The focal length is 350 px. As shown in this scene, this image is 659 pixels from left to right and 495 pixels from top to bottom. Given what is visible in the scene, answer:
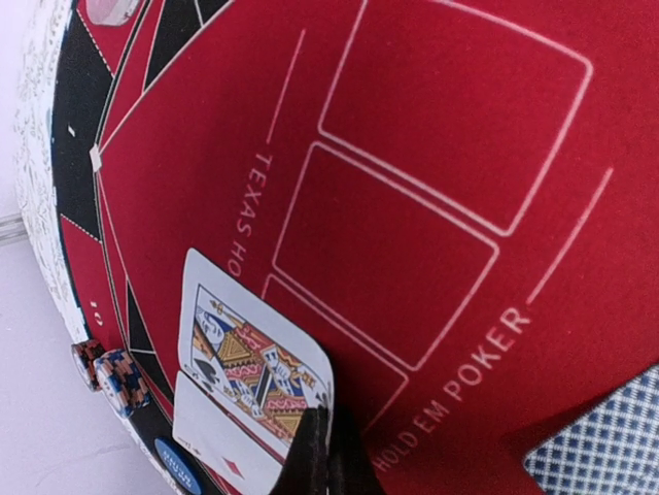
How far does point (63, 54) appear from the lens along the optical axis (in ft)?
0.52

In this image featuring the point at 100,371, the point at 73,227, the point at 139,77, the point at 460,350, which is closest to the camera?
the point at 460,350

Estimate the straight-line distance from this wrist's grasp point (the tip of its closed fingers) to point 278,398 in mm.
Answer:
18

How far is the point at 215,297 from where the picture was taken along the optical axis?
108 millimetres

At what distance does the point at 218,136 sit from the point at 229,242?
3.1 centimetres

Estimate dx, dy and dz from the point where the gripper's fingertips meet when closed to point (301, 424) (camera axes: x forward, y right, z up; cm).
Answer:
(-1.3, -0.7, 0.6)

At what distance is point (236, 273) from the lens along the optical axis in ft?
0.33

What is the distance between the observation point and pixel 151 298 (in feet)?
0.46

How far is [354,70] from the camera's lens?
0.07 m

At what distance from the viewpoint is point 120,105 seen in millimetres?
121

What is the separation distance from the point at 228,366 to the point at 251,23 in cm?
10.7

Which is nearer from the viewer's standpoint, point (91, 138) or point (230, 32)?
point (230, 32)

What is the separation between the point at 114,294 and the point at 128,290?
2.3 cm

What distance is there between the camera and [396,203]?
0.07 m

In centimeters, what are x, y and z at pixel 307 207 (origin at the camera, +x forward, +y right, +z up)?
(8.1, -0.5, 0.8)

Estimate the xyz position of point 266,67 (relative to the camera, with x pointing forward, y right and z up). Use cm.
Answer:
(7.7, -1.5, 4.3)

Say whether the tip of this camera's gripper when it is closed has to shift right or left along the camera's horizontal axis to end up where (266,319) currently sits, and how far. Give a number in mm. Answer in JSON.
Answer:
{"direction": "left", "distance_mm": 18}

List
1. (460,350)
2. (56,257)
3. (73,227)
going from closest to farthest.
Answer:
(460,350)
(73,227)
(56,257)

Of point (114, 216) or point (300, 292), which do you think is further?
point (114, 216)

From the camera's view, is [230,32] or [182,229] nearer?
[230,32]

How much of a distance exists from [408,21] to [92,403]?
17.50 inches

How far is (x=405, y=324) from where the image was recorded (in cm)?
7.4

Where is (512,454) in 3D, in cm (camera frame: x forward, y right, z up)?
(6.5, 4.4, -5.0)

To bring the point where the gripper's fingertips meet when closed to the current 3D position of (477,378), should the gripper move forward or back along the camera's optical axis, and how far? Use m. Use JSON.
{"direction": "back", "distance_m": 0.027}

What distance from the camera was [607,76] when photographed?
1.60 inches

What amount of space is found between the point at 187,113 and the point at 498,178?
3.49 inches

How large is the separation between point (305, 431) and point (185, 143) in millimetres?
89
